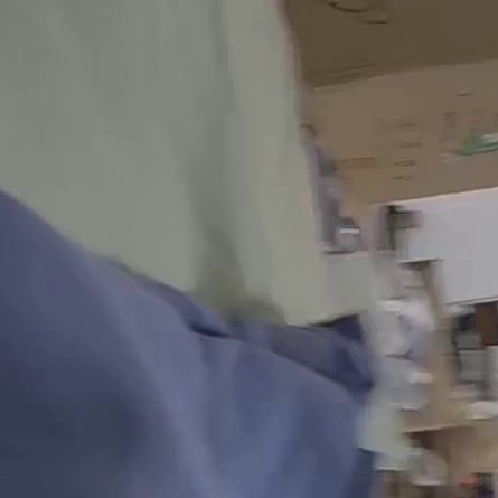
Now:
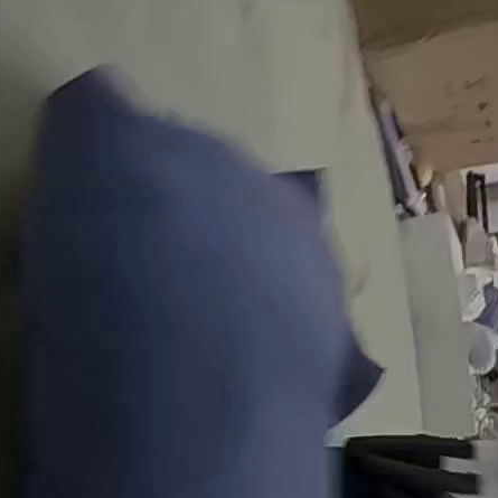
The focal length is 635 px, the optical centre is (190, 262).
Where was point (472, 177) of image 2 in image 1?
[391, 209]
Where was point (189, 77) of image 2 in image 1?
[171, 130]
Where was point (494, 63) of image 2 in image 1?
[428, 105]
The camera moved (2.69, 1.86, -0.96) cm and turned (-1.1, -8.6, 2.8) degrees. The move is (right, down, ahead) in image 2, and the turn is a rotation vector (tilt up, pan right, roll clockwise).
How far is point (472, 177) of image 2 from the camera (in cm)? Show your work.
In image 1: (391, 209)
Lens distortion: too large to triangulate
Estimated depth: about 163.3 cm
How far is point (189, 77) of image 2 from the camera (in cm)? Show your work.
In image 1: (171, 130)
Lens distortion: small
With the camera's turn undone = (171, 130) rotated by (1.1, 8.6, -2.8) degrees = (260, 115)
Parallax in x = 260 - 189 = 71 px
Pixels from centre = 260 - 190 = 70 px
Depth = (focal length * move right - pixels from centre * move ahead) / parallax = (635 * 2.69 - 70 * (-0.96)) / 71 = (1708.15 - (-67.2)) / 71 = 1775.35 / 71 = 25.0 cm
